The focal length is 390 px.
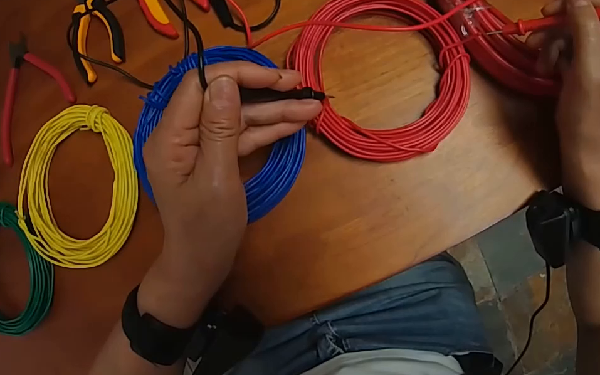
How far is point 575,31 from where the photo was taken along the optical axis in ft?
0.56

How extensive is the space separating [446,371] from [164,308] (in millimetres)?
305

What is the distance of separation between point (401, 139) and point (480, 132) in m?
0.07

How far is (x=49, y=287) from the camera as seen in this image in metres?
0.30

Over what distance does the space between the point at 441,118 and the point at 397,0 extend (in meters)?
0.10

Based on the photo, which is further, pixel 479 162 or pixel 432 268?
pixel 432 268

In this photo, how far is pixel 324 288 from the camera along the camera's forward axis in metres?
0.28

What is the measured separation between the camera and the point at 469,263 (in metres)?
0.96

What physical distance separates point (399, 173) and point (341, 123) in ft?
0.18

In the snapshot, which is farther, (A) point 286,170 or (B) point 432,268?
(B) point 432,268

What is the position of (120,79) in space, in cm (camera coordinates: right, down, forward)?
(-16.5, -9.6, 31.6)

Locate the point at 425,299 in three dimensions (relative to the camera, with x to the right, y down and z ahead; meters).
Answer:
(0.148, 0.135, 0.431)

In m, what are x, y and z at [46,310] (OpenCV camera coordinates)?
(-0.249, 0.123, 0.304)

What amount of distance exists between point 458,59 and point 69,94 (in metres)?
0.35

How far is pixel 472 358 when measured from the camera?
382 mm

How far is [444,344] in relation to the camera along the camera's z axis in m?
0.38

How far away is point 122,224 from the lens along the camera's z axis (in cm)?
28.7

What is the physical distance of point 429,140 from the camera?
262mm

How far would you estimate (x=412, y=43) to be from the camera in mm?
282

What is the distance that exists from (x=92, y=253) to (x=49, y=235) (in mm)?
59
